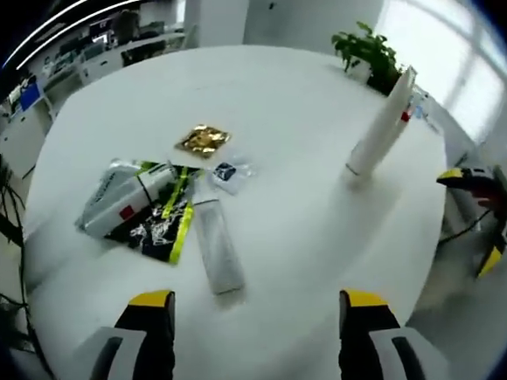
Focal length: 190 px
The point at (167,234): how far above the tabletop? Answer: 0.0 cm
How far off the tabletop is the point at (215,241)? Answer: 3.0 cm
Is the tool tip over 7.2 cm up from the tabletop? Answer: nope
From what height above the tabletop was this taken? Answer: 17.6 cm
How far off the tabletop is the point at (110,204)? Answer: 3.4 cm
